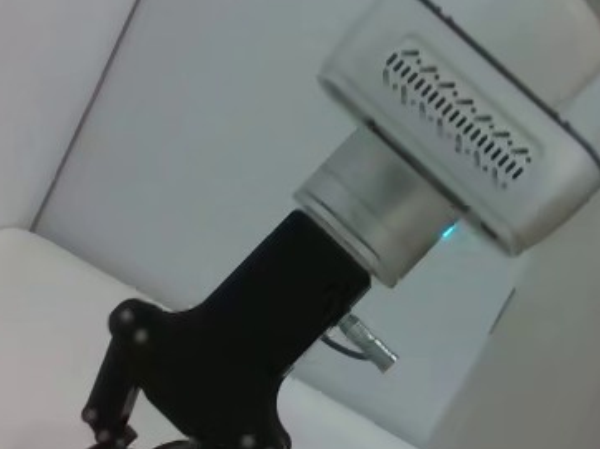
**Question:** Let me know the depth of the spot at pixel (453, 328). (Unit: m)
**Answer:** around 0.812 metres

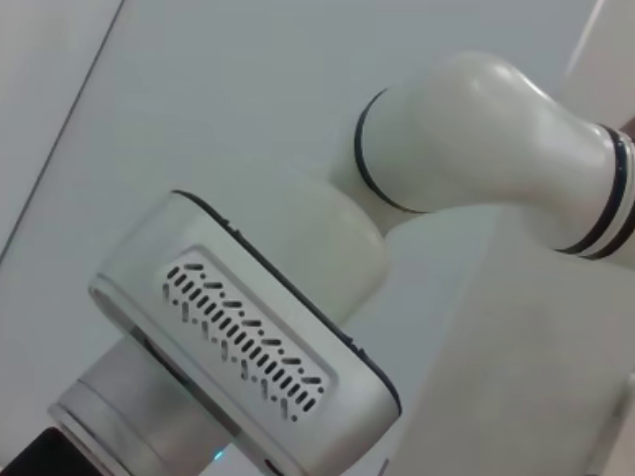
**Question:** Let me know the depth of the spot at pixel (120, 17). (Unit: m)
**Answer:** around 0.884 metres

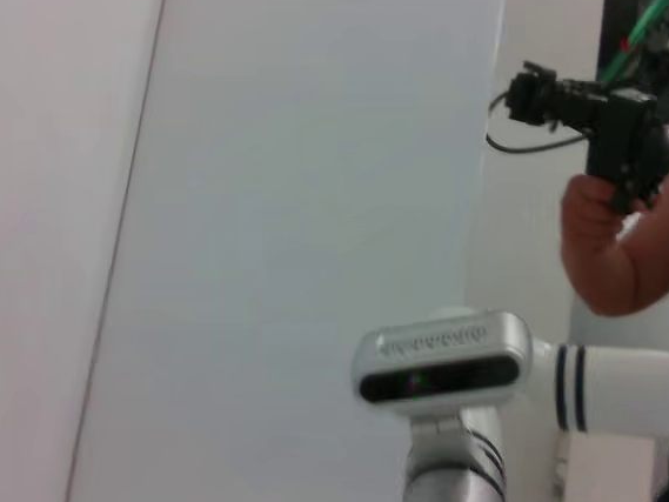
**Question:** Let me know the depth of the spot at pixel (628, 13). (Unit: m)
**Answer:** around 4.469 metres

